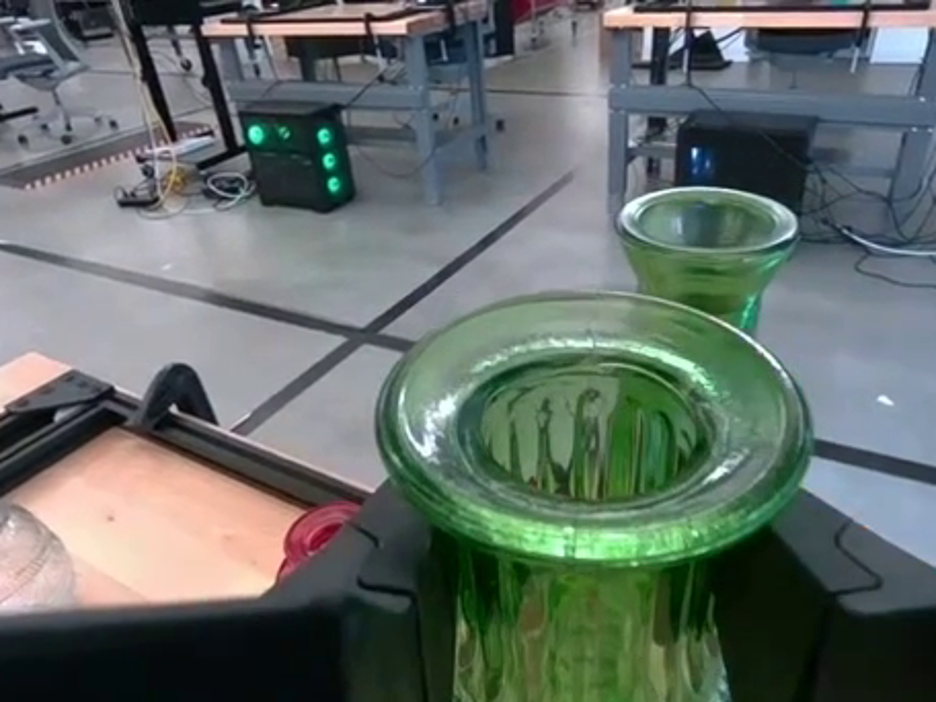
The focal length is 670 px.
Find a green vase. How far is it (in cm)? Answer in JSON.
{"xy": [590, 440], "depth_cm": 9.8}
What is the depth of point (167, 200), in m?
3.466
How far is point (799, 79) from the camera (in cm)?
279.9
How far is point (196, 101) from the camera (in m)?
4.294
